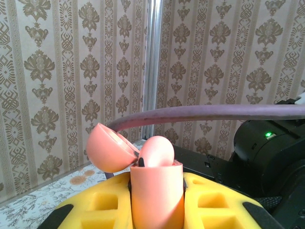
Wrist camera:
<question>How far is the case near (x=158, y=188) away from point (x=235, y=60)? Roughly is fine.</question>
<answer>628 millimetres</answer>
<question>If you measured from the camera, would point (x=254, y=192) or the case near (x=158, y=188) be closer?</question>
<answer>The case near (x=158, y=188) is closer to the camera.</answer>
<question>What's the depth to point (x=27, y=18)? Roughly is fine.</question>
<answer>The depth is 397 millimetres.</answer>
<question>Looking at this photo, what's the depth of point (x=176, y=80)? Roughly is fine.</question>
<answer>Roughly 732 millimetres.</answer>
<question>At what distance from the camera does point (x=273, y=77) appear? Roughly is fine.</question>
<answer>The camera is 548 millimetres from point (x=273, y=77).</answer>
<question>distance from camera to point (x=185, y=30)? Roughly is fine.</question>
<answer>The camera is 675 millimetres from point (x=185, y=30).</answer>
